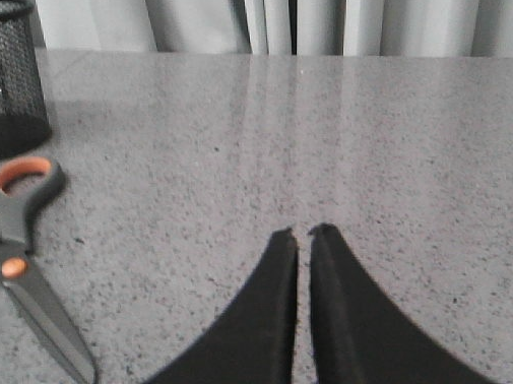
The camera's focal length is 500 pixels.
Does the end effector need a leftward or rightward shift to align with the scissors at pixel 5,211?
Left
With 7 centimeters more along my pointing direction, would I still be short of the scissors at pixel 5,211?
Yes
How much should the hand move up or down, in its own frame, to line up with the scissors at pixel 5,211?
Down 6.6 centimeters
